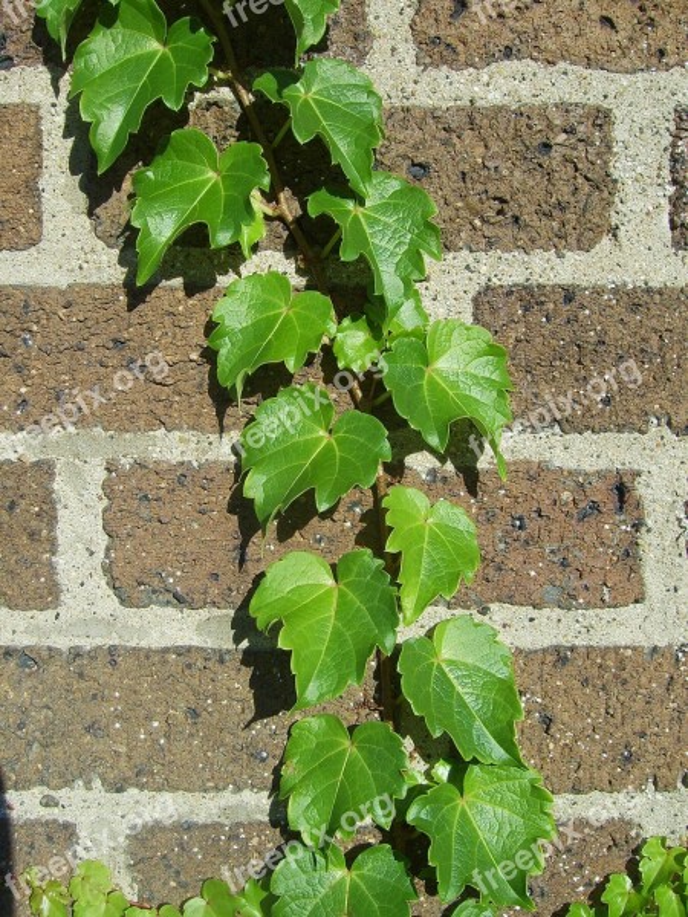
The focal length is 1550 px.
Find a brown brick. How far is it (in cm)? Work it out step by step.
Position in the image: (512, 532)
Edge pixels: (109, 532), (636, 537)
Apparent size = √((636 − 109)² + (537 − 532)²) = 527 px
True size ≈ 19.5 cm
Depth = focal length × true size / apparent size = 1550 × 19.5 / 527 = 57.4 cm
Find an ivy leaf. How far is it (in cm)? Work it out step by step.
Position in the image: (327, 618)
Edge pixels: (321, 558), (337, 696)
Apparent size = √((337 − 321)² + (696 − 558)²) = 139 px
True size ≈ 4.9 cm
Depth = focal length × true size / apparent size = 1550 × 4.9 / 139 = 54.6 cm
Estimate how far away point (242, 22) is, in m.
0.557
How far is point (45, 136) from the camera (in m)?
0.558
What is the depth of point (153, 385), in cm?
56.9
